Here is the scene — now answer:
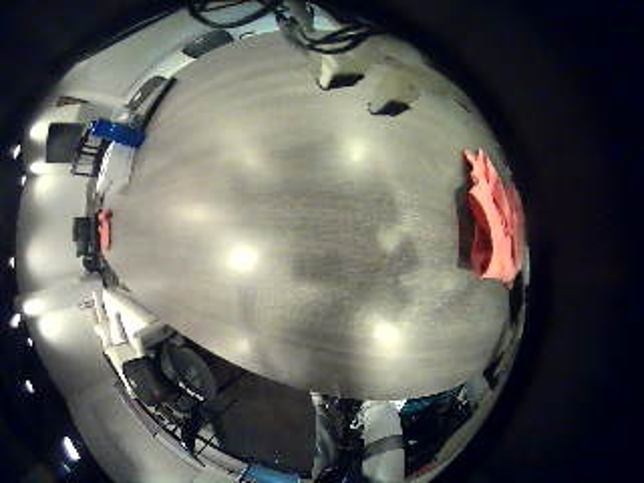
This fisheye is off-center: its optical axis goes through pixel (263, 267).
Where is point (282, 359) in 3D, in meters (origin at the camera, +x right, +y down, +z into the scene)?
(0.035, 0.152, 0.226)

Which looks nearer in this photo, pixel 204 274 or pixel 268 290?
pixel 268 290

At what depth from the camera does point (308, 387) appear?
21.4 centimetres

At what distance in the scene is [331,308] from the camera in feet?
0.621

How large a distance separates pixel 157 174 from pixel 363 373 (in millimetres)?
616

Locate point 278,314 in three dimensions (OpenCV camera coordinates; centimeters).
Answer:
(2.5, 7.1, 22.0)

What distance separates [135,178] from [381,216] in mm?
667

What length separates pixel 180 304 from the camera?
0.309m

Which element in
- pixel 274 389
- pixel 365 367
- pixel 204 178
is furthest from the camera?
pixel 274 389

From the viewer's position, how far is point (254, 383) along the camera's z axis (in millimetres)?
1242

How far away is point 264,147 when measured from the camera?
197mm

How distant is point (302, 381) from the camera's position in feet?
0.710

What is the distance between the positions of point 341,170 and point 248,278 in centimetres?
20.5

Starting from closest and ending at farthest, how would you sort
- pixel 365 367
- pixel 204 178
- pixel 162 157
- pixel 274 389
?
pixel 365 367 → pixel 204 178 → pixel 162 157 → pixel 274 389

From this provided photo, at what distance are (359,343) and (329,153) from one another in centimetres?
26.8

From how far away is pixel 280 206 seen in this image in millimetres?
200

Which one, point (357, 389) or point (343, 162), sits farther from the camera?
point (357, 389)

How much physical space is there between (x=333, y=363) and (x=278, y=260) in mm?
180

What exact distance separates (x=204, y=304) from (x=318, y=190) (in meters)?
0.275

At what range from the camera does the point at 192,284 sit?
0.285m

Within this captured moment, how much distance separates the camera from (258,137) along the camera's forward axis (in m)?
0.198

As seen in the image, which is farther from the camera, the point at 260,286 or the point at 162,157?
the point at 162,157

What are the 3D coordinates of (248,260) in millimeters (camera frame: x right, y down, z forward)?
(-20, -11, 229)
